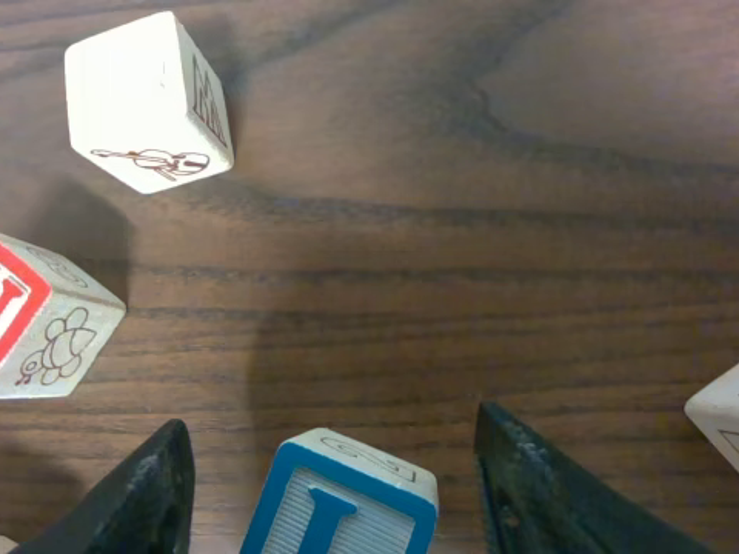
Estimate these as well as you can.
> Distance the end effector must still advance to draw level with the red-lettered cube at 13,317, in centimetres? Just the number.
2.3
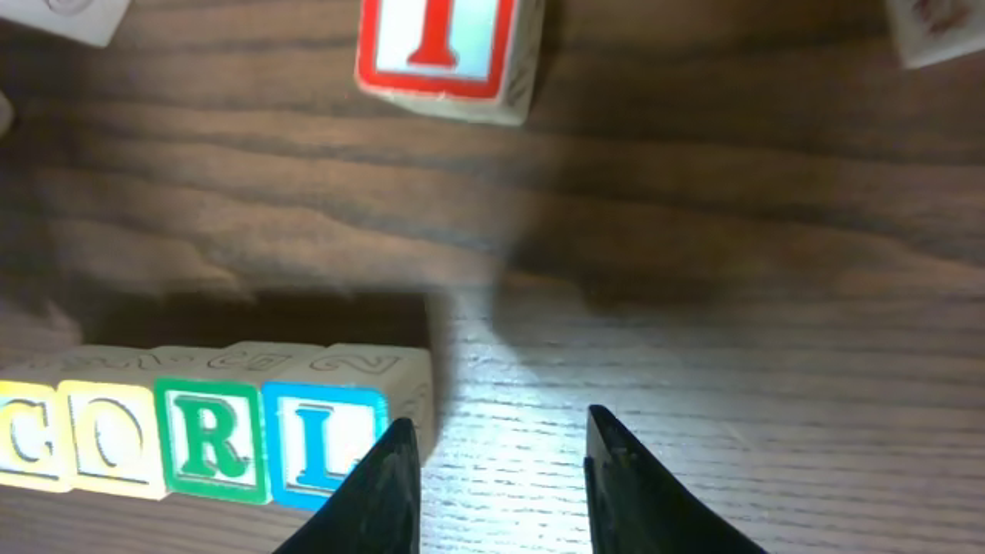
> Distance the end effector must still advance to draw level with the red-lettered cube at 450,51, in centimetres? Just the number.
2.8
